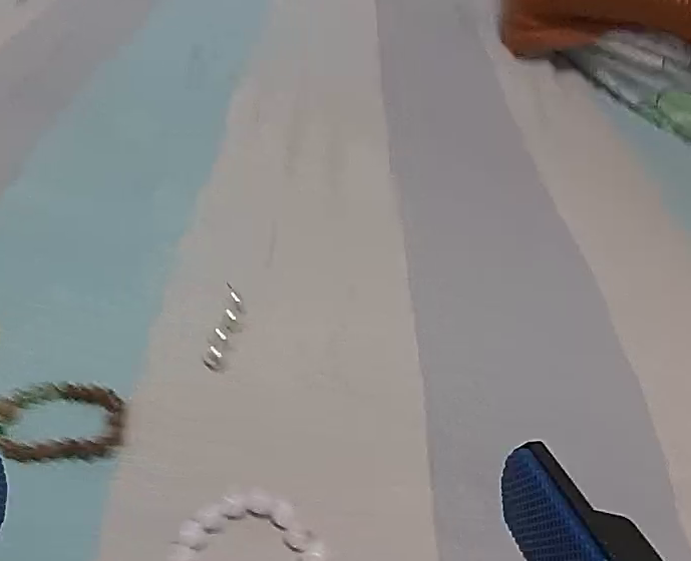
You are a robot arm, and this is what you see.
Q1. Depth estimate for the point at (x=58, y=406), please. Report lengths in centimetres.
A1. Close to 27.4 centimetres.

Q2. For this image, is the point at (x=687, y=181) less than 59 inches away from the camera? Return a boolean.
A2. True

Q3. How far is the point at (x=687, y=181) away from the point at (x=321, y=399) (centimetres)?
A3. My estimate is 53.1 centimetres.

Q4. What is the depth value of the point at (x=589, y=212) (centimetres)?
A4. The point at (x=589, y=212) sits about 51.3 centimetres away.

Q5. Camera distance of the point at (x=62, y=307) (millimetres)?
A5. Looks like 326 millimetres.

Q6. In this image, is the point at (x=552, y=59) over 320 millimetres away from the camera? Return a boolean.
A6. True

